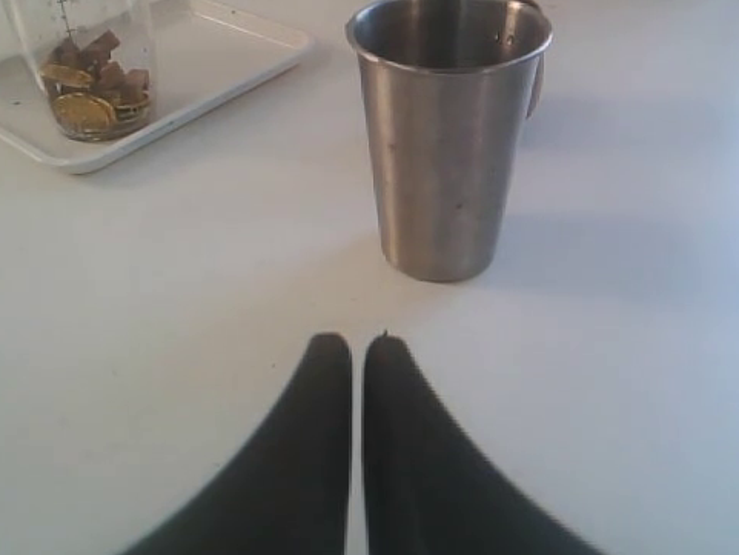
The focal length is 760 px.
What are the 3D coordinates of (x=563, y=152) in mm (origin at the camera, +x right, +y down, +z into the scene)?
(120, -77, 470)

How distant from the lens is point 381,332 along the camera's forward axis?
355 millimetres

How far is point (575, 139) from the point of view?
48.2 cm

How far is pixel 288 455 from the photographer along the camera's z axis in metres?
0.08

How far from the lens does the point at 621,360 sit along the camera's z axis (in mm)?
341

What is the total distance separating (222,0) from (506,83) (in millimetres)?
476

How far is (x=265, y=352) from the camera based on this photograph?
1.141 ft

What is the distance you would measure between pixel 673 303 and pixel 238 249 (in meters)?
0.22

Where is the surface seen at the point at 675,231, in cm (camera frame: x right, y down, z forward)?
(16.2, -2.5, 40.9)

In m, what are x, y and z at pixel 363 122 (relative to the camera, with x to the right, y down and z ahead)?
(-0.004, -0.105, 0.505)

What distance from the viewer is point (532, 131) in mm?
491

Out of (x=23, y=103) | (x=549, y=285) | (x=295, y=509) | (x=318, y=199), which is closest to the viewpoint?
(x=295, y=509)

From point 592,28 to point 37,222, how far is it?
0.45m

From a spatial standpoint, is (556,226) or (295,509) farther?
(556,226)

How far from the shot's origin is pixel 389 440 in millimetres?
89

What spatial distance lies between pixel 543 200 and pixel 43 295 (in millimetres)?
273

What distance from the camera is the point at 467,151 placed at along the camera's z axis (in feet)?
1.03

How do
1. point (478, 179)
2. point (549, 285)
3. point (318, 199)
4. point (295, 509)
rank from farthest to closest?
point (318, 199) > point (549, 285) > point (478, 179) > point (295, 509)

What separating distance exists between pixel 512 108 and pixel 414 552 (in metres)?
0.26

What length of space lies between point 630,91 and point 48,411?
0.42 m

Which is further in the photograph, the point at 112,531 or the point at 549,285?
the point at 549,285

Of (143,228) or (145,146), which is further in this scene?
(145,146)

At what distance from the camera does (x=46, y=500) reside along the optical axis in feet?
0.96
